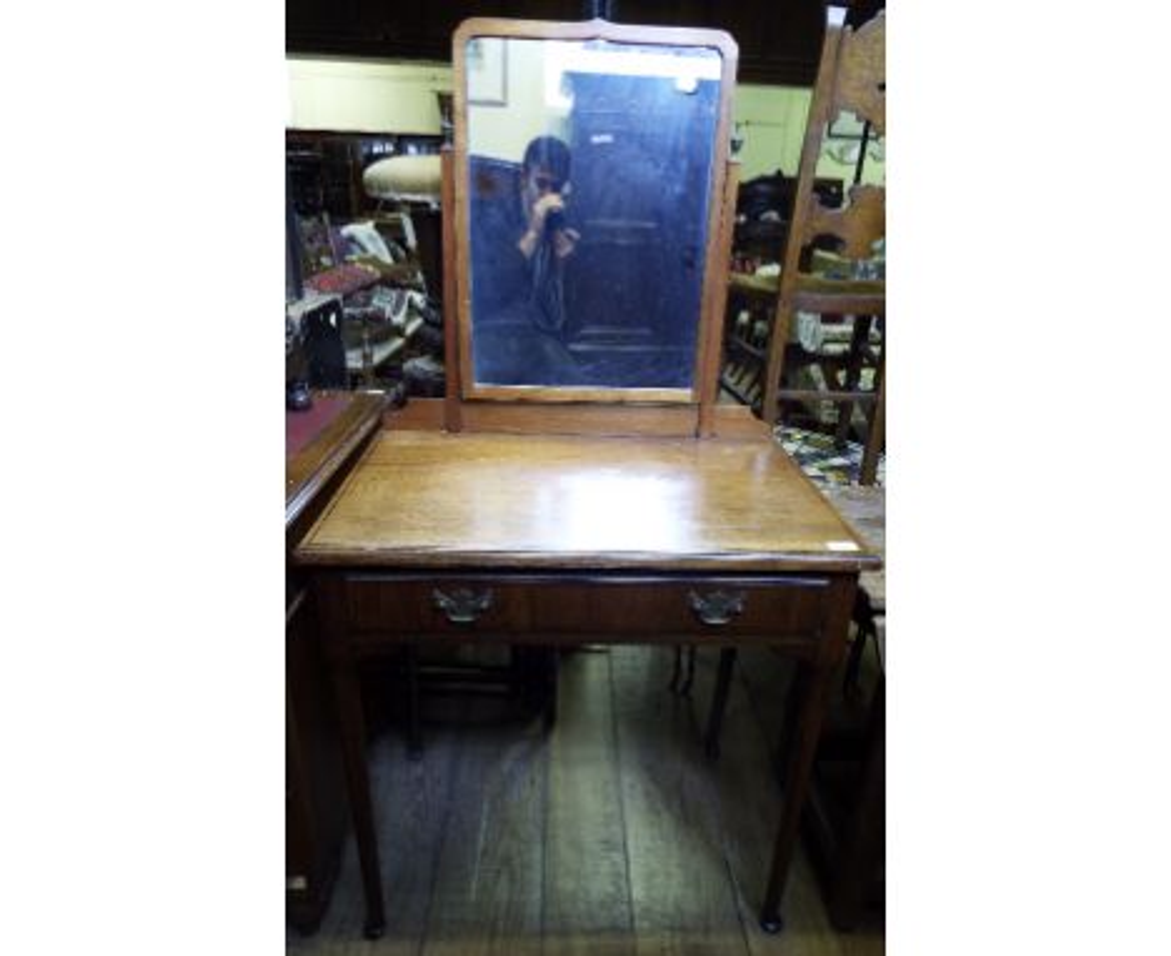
Question: how long the rectangular mirror glass at 586,213 is? A rough figure will do.
Answer: 0.6 m.

Question: the rectangular mirror glass at 586,213 how wide
A rough figure will do.
Answer: 0.4 m.

Question: Checking: how far is the rectangular mirror glass at 586,213 from my camera right now? A rough figure will do.
Answer: 1.3 m.

